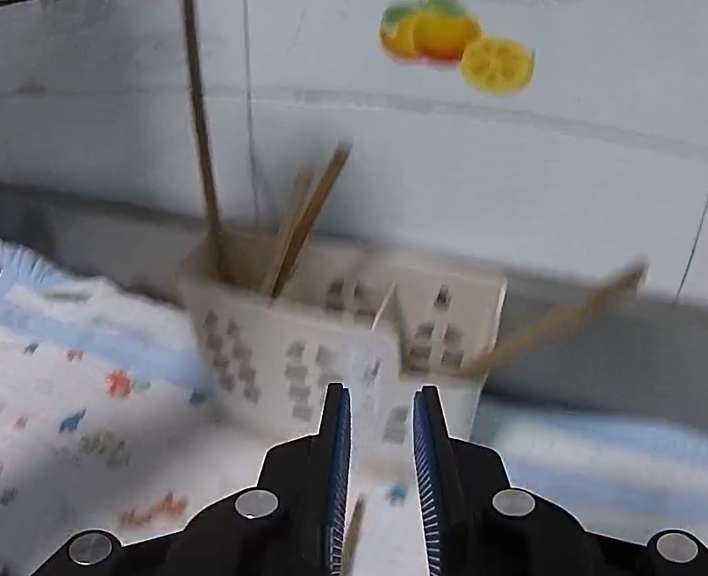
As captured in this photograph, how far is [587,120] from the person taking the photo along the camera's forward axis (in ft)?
1.000

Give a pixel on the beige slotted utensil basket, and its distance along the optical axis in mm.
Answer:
[289, 346], 311 mm

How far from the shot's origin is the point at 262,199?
42.2 cm

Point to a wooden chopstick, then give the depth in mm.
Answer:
(203,135), 343 mm

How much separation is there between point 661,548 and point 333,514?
5.1cm

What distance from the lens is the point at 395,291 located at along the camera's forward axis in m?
0.337

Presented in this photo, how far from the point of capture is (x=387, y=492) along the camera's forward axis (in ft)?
1.156

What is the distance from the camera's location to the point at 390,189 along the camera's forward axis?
0.379m

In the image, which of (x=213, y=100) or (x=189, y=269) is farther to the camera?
(x=213, y=100)

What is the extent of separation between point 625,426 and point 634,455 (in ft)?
0.083

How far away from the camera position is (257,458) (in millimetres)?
377

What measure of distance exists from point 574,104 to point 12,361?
52.6 cm

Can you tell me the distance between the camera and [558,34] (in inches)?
11.11

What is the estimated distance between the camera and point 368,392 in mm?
311

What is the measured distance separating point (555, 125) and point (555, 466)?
0.241 metres

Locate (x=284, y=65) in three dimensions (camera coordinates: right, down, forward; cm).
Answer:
(-4.9, -15.5, 35.3)

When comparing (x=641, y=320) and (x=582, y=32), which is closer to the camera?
(x=582, y=32)

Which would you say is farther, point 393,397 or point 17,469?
point 17,469

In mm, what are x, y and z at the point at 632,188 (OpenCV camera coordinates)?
(183, -64, 317)
